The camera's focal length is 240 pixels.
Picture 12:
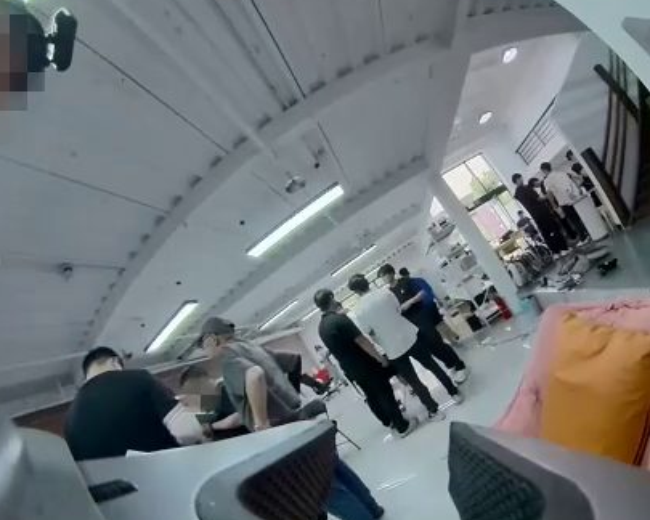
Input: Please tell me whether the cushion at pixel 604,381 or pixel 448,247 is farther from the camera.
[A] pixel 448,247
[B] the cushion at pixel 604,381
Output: [A]
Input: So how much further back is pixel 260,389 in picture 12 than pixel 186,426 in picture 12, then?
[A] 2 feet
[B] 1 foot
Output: [B]
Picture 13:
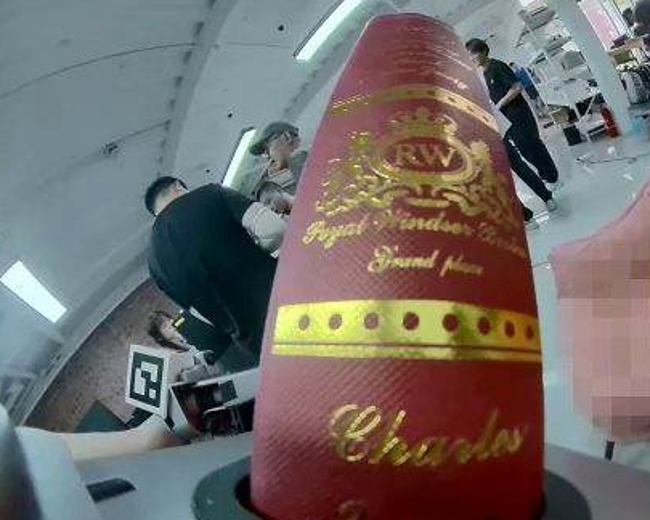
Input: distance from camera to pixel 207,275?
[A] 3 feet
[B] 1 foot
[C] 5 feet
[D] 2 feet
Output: [A]
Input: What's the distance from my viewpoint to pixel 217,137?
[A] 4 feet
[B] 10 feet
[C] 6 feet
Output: [B]
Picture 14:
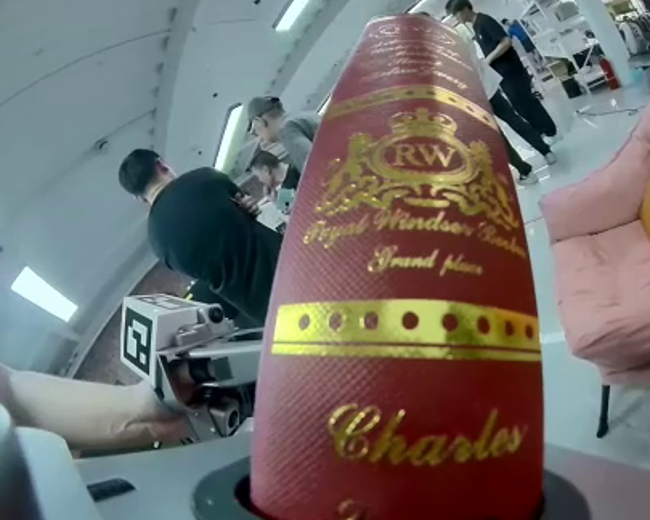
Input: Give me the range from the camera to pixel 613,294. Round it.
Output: 1 foot
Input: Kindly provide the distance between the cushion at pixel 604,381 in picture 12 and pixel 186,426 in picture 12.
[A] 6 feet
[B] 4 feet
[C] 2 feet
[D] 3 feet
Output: [B]
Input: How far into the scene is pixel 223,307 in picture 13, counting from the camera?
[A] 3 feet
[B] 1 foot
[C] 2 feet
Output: [A]
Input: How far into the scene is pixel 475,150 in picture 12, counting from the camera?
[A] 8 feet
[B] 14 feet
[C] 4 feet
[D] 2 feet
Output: [B]
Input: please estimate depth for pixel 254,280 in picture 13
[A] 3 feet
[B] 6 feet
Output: [A]
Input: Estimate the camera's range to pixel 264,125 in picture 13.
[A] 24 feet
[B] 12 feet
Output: [B]
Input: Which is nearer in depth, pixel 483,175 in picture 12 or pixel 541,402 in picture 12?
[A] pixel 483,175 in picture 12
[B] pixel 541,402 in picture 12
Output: [B]
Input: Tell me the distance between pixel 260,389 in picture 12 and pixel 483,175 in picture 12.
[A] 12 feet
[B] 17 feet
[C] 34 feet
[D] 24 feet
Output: [B]
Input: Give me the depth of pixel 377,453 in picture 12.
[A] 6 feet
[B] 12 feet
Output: [A]
